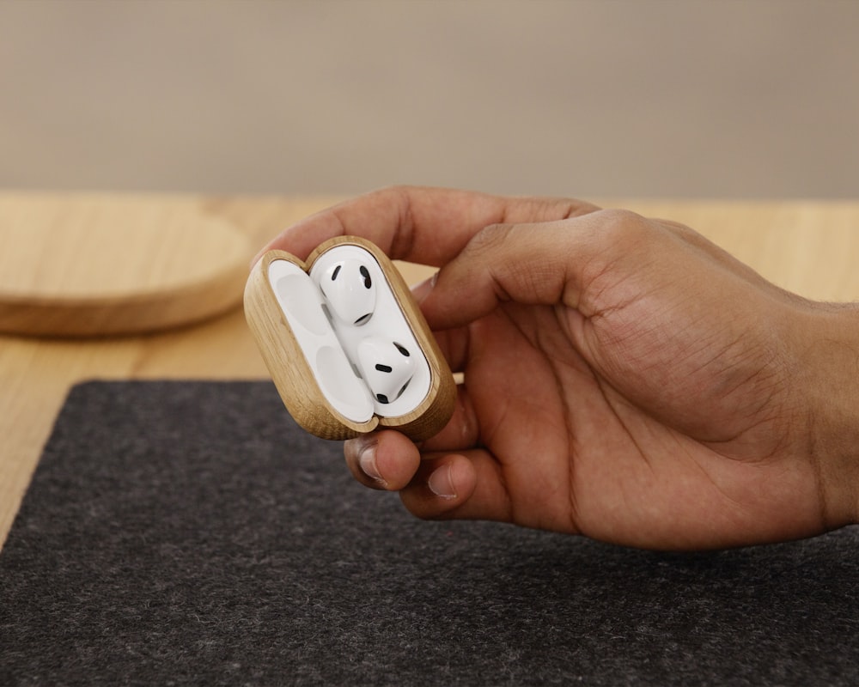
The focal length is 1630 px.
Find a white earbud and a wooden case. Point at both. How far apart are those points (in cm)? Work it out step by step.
White earbud: pixel (386, 367), depth ≈ 41.1 cm
Wooden case: pixel (299, 358), depth ≈ 40.1 cm
Offset across the image ≈ 2.1 cm
Depth offset = 41.1 − 40.1 = 1.0 cm
Straight-line distance = √(offset across the image² + depth offset²) = √(2.1² + 1.0²) = 2.3 cm
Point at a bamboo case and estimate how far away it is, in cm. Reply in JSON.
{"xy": [344, 346], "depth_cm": 42.1}
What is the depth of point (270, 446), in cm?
48.6
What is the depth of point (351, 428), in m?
0.401
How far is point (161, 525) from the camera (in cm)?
44.5
